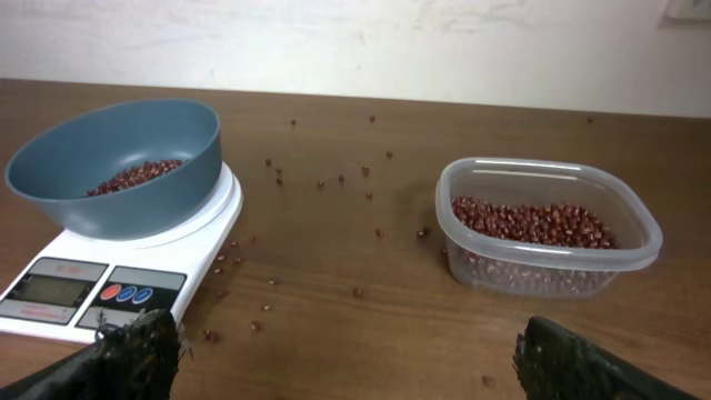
Question: If we only count the gripper's forward direction, how far is the bowl @ (134, 132) from the fingertips? A rough figure will do.
Answer: about 0.31 meters

Question: In the photo, does the bowl @ (134, 132) appear to the left of the hand?
Answer: yep

Question: Give the horizontal offset in the image from the fingertips to the white scale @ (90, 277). A rough figure will do.
Answer: 0.22 meters left

